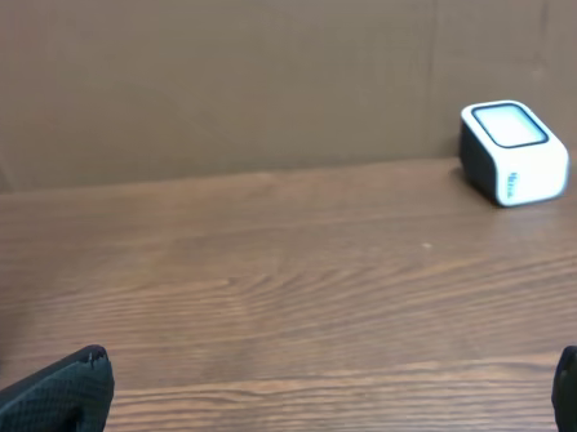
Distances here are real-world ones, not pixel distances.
What distance separates pixel <416, 147> from pixel <431, 137>? Round it. Spell it out.
Answer: three centimetres
Which one's further back, pixel <431, 137> or pixel <115, 258>?
Answer: pixel <431, 137>
What's the depth of pixel <416, 147> in this frame? Round it. Spell it out.
Answer: sixty-two centimetres
